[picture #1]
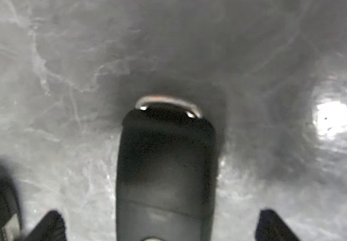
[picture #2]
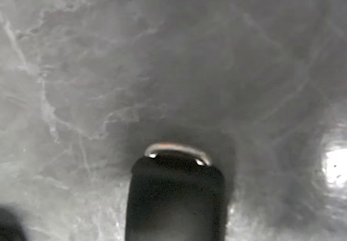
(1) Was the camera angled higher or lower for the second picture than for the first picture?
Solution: Higher.
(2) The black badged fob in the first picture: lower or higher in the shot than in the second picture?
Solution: Higher.
